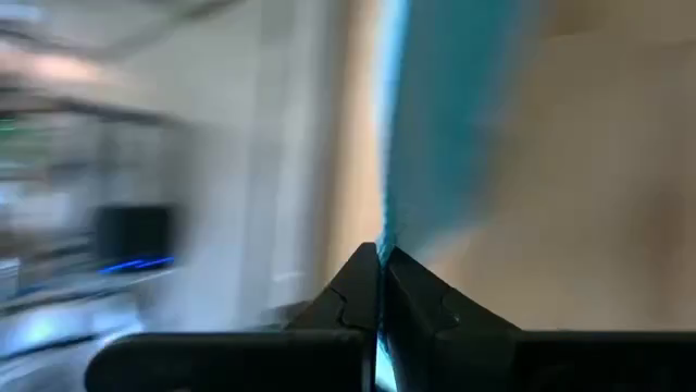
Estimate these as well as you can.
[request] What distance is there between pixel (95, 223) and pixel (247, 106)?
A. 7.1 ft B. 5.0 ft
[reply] B
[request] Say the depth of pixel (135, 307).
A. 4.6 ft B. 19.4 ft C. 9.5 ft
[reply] C
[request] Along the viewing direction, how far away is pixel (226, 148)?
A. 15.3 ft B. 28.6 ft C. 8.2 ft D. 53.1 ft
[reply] C
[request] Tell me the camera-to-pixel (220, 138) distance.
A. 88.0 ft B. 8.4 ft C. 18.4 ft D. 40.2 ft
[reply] B
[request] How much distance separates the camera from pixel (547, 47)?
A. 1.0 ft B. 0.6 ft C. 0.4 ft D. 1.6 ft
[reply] A
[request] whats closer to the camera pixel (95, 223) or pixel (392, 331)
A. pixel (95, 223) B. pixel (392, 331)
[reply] B
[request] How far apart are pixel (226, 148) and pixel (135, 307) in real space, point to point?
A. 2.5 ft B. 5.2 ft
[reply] B
